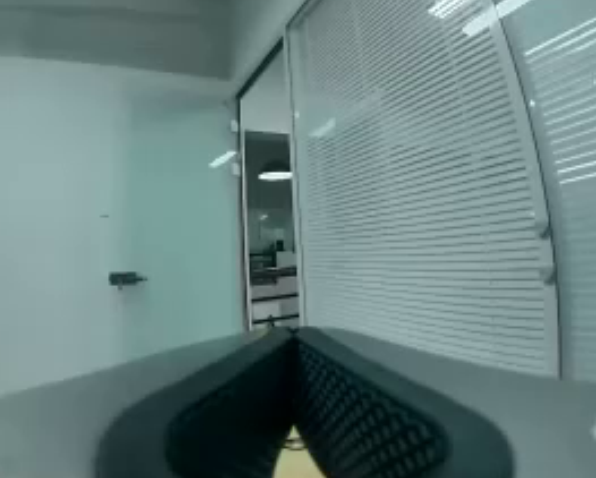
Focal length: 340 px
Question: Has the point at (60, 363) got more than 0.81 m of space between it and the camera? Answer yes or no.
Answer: yes

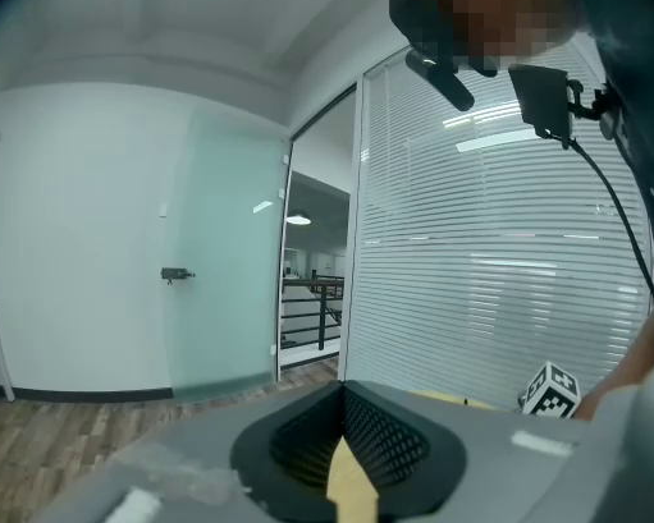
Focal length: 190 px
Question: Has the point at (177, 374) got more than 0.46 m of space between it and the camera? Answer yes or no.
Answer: yes

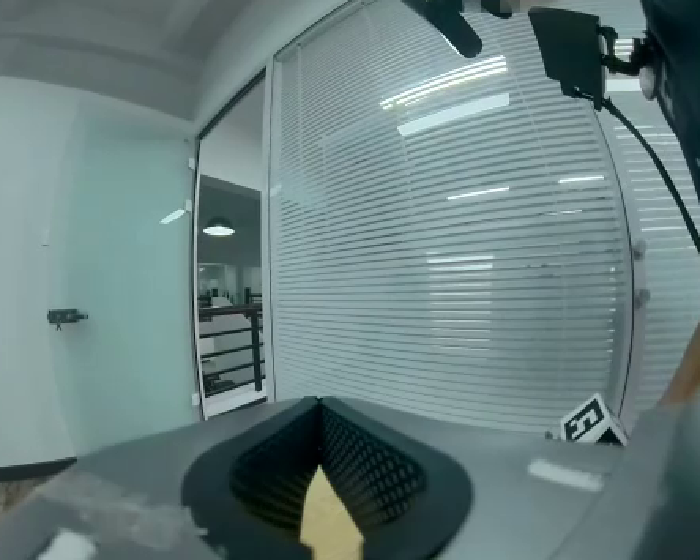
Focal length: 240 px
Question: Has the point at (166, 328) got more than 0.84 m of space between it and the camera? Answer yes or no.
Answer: yes

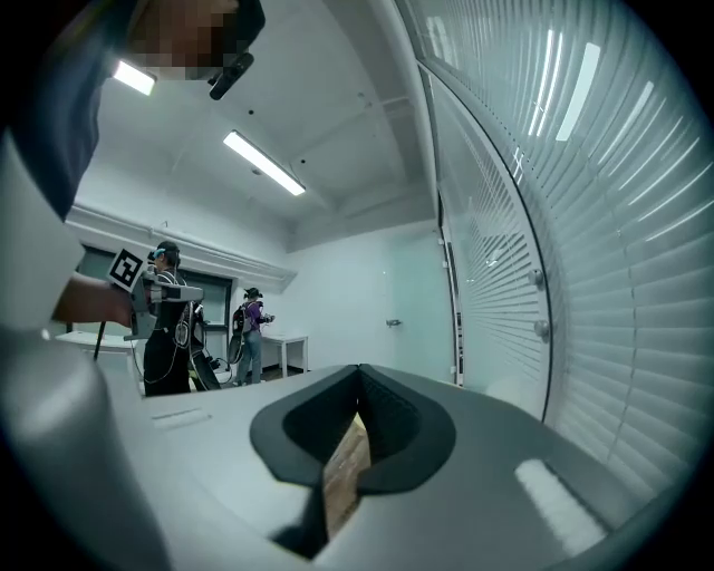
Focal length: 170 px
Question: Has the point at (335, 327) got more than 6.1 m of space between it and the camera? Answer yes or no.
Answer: no

